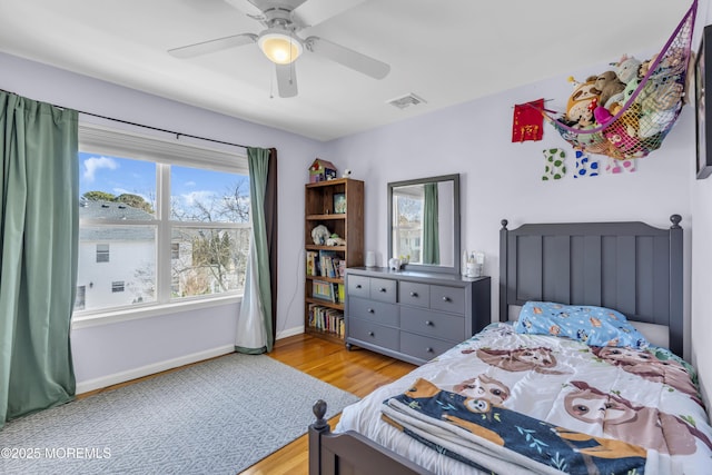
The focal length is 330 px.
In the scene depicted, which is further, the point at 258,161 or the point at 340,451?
the point at 258,161

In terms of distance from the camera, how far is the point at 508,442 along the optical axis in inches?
39.2

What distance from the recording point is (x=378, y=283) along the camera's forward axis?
10.6ft

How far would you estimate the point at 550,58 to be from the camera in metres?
2.27

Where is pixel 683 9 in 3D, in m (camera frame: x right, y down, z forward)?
(1.74, -1.21, 1.76)

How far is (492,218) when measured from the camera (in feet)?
9.43

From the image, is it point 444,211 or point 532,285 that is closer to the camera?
point 532,285

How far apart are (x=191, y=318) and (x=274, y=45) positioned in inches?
102

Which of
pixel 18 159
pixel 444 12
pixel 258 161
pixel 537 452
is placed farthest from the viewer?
pixel 258 161

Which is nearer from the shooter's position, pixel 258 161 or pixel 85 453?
pixel 85 453

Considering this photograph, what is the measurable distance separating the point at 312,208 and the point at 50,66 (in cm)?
255

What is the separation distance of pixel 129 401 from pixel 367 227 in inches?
104

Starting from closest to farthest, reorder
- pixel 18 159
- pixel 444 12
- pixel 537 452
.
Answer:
pixel 537 452
pixel 444 12
pixel 18 159

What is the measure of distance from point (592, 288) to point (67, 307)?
3747 millimetres

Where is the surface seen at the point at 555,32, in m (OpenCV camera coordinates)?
(1.19, -1.22, 1.99)

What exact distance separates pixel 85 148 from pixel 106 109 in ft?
1.16

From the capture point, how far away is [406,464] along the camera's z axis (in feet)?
3.34

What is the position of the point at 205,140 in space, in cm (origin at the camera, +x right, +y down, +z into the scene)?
(-147, -94, 323)

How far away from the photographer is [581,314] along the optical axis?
2174 millimetres

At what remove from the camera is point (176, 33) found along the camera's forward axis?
200 centimetres

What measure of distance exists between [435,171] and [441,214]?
16.9 inches

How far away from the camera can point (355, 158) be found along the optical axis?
13.1 ft

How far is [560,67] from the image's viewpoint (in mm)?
2391
